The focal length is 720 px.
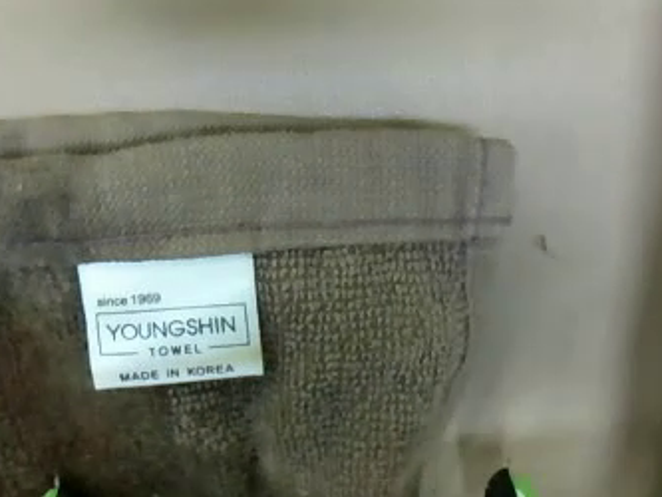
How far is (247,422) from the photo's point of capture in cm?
13.2

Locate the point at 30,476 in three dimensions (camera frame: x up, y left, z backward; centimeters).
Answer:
(-4.6, 6.0, -13.3)

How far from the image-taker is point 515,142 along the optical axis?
0.141 meters

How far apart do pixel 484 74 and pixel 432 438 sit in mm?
73

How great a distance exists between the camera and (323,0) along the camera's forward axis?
131 millimetres

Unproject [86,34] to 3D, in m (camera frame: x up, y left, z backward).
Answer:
(0.041, 0.045, -0.127)

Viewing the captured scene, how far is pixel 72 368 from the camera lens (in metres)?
0.126

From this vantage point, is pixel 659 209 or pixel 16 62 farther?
pixel 659 209

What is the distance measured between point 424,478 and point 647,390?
0.056 meters

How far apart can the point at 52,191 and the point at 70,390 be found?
3.8 cm

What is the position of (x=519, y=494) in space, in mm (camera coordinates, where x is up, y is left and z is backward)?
(-43, -34, -121)

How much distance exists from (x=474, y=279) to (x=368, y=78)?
0.042 metres

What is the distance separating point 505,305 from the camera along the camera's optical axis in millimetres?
148

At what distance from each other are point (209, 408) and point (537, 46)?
95mm

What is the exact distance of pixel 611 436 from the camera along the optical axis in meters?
0.159

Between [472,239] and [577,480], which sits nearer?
[472,239]

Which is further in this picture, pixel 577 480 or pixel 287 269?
pixel 577 480

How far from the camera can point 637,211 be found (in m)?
0.148

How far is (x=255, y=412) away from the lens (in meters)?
0.131

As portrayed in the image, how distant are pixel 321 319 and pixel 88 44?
6.7 cm

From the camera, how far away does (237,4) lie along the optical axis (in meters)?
0.129
